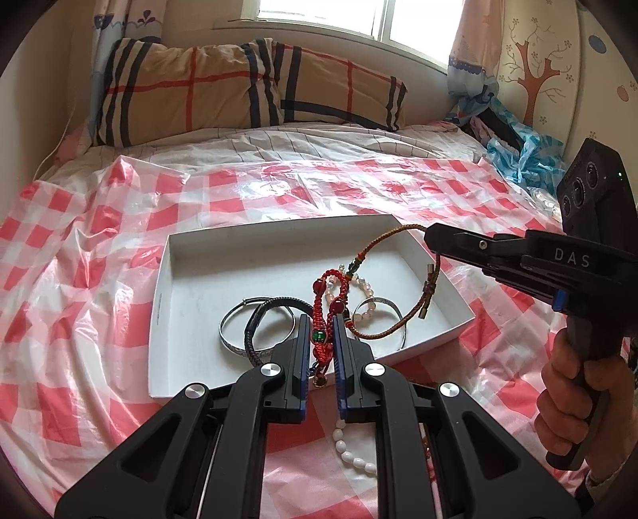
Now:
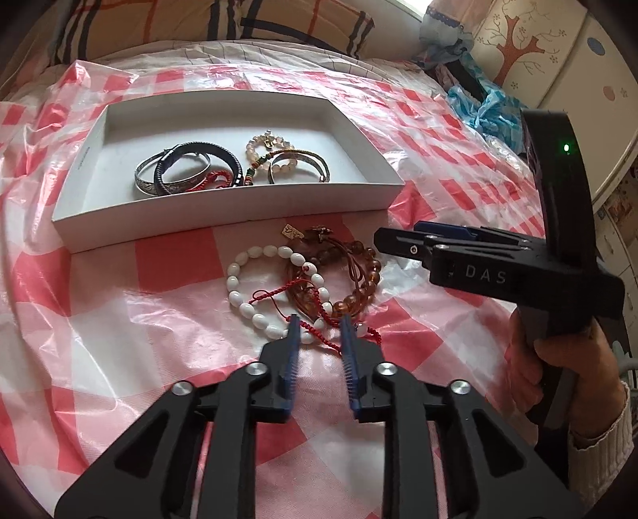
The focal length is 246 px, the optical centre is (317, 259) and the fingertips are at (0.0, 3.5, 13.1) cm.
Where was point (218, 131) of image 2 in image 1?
[290, 265]
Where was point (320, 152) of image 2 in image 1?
[393, 283]
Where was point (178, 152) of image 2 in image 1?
[262, 311]
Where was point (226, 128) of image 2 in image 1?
[297, 262]
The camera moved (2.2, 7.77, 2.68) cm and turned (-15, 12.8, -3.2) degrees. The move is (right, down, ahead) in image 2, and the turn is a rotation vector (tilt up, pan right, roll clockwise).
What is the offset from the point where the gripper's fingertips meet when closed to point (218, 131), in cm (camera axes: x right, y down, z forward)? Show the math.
In image 1: (290, 265)
Lens distortion: too large to triangulate
Depth ≈ 22.6 cm
Right of the camera ≈ -10.8 cm
Down from the camera ≈ -14.0 cm
Offset = (right, down, depth) - fingertips = (-10.8, -14.0, 22.6) - (0.0, 3.5, 13.1) = (-10.8, -17.5, 9.5) cm
If I closed now, would that point be between the fingertips? no
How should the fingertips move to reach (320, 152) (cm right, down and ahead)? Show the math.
In image 1: (393, 283)
Lens distortion: too large to triangulate
Depth ≈ 26.1 cm
Right of the camera ≈ 0.4 cm
Down from the camera ≈ -12.2 cm
Offset = (right, down, depth) - fingertips = (0.4, -12.2, 26.1) - (0.0, 3.5, 13.1) = (0.4, -15.7, 13.0) cm
If I closed now, would that point be between the fingertips? no
